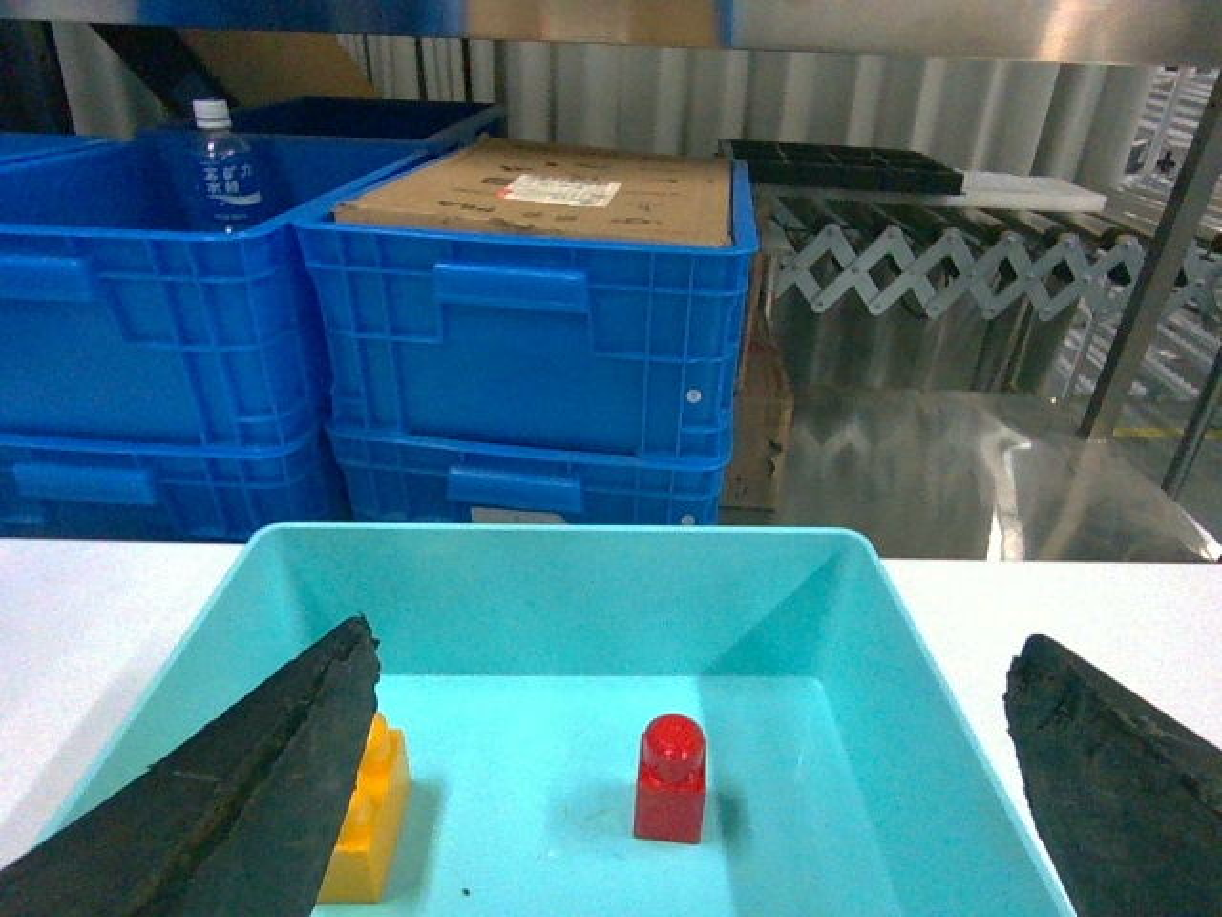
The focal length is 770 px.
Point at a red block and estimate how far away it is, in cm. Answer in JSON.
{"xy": [669, 780], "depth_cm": 33.7}
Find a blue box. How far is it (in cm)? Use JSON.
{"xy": [556, 575], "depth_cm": 40.9}
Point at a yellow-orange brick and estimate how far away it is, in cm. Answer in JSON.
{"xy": [367, 824], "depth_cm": 30.9}
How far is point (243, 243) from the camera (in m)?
0.49
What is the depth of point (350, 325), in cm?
54.7
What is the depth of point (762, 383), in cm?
102.4
